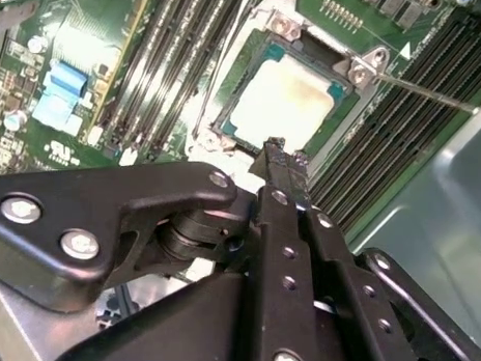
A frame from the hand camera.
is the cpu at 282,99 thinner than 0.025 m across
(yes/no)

no

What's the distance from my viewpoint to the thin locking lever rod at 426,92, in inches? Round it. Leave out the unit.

8

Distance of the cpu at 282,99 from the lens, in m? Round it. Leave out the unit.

0.21

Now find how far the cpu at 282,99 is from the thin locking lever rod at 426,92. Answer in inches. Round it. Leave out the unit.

3

